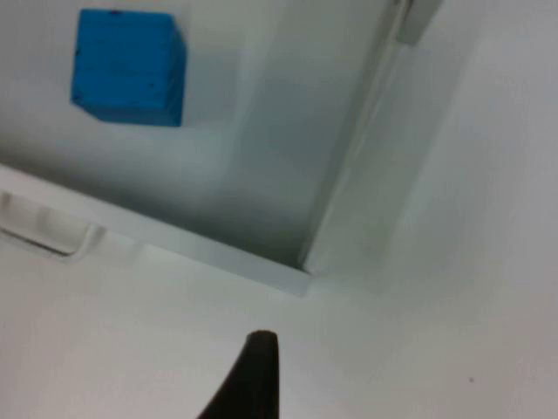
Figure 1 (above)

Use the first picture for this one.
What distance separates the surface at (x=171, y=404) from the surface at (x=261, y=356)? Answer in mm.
~226 millimeters
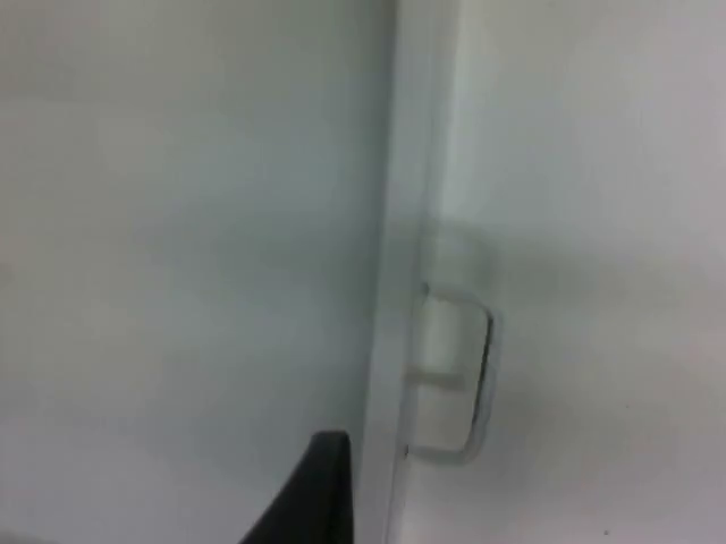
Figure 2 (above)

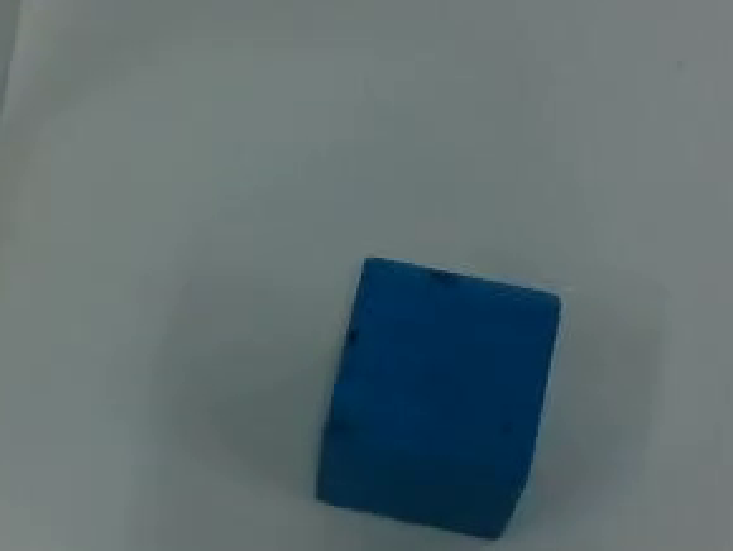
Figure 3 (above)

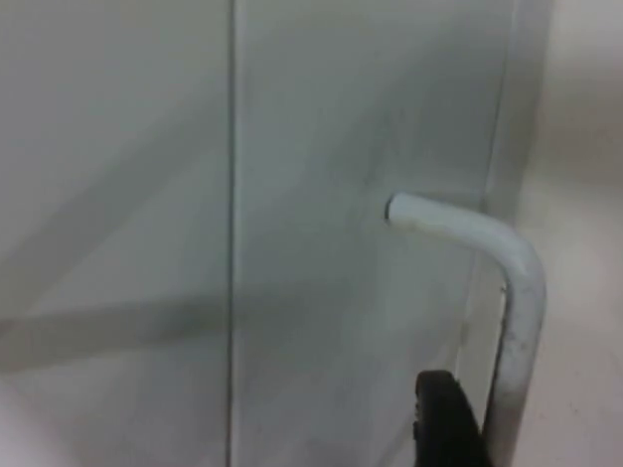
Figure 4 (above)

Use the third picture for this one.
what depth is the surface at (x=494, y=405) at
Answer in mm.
~365 millimeters
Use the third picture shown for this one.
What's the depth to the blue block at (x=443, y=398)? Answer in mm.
~366 millimeters
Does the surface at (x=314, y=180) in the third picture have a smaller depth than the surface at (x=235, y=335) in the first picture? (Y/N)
N
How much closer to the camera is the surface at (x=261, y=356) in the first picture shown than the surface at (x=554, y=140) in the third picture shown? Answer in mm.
365 millimeters
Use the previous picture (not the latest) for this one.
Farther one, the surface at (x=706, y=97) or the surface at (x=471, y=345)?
the surface at (x=706, y=97)
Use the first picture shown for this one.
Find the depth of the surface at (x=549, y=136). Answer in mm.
~311 millimeters
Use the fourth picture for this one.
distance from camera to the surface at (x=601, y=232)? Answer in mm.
~134 millimeters
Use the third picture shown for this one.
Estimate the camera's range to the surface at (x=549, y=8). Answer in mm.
~487 millimeters
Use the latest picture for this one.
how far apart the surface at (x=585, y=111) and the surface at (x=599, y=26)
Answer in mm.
~17 millimeters
